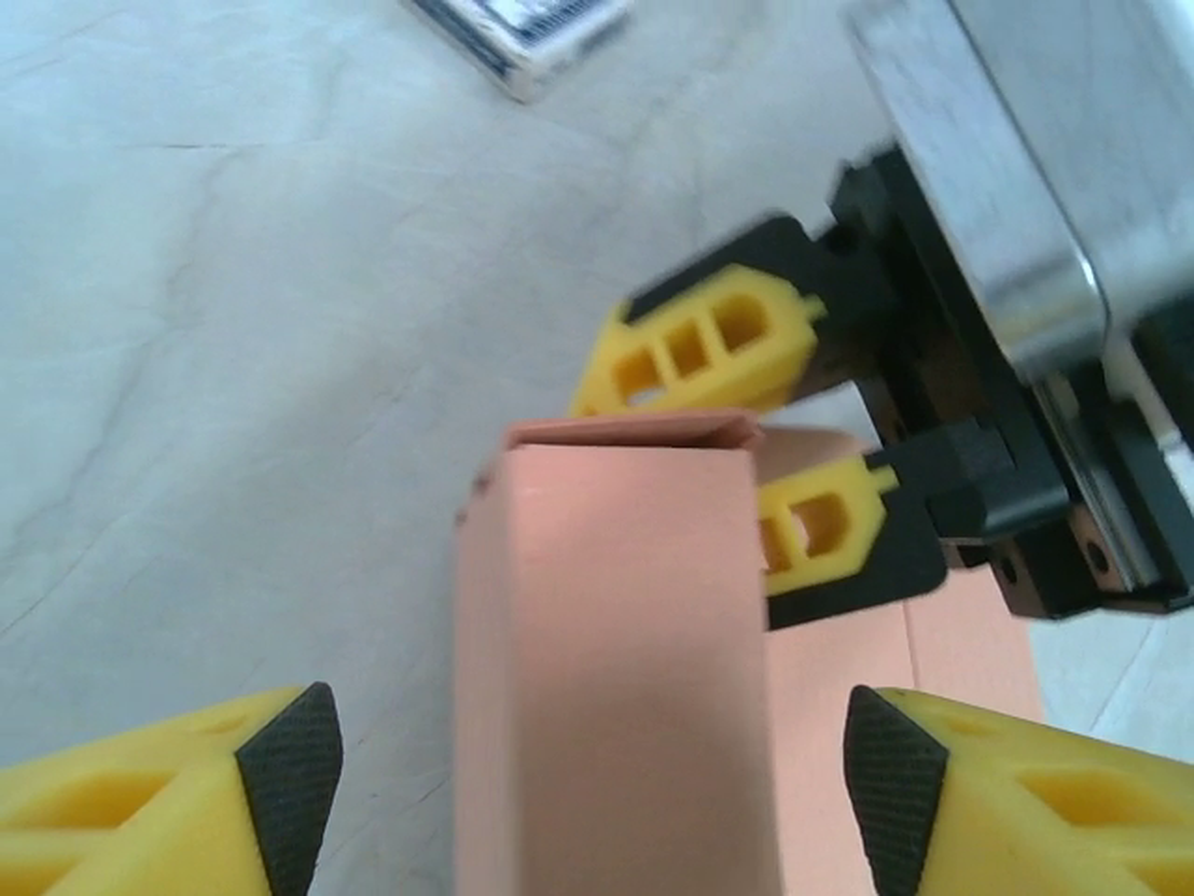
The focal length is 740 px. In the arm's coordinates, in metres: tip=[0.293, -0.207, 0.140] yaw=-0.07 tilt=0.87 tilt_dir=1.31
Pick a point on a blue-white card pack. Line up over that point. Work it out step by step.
Blue-white card pack: at (525, 42)
Where the gripper would land: (578, 730)
Error right in the picture ≈ -0.002 m
Error up in the picture ≈ 0.239 m
Picture right, in the arm's axes = (cos(yaw), sin(yaw)) = (cos(-0.07), sin(-0.07)) = (0.998, -0.070)
Picture up, in the arm's axes = (-sin(yaw), cos(yaw)) = (0.070, 0.998)
Move = error right × picture right + error up × picture up = -0.002 × (0.998, -0.070) + 0.239 × (0.070, 0.998) = (0.015, 0.239) m
New position = tip + move = (0.293, -0.207) + (0.015, 0.239) = (0.308, 0.032) m
Length of the move = √(0.015² + 0.239²) = 0.239 m
Lined up before the move (within 0.02 m)? 0.239 ≥ 0.02, so no
